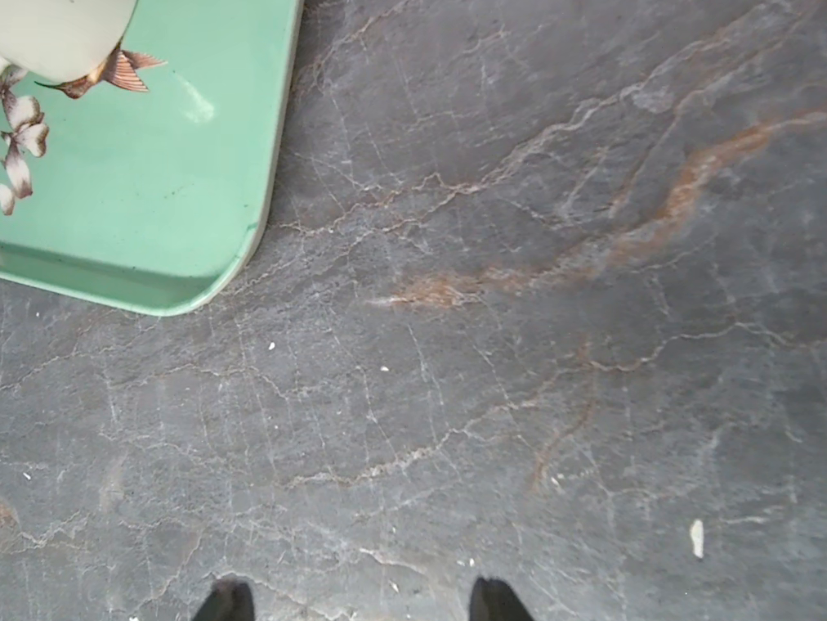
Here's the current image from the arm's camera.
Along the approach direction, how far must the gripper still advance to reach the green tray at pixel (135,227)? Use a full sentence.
Ignoring sideways offset, the green tray at pixel (135,227) is ahead of the fingertips along the tool axis by 0.161 metres.
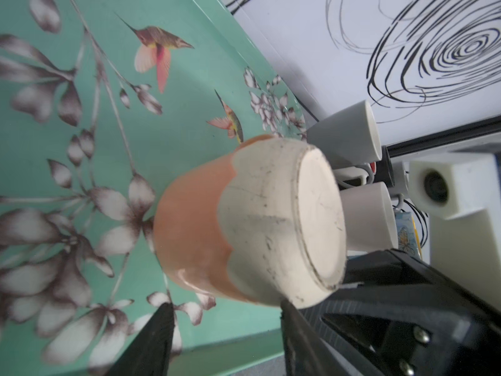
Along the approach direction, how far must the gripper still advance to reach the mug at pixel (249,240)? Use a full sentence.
Ignoring sideways offset, the mug at pixel (249,240) is ahead of the fingertips along the tool axis by 0.009 metres.
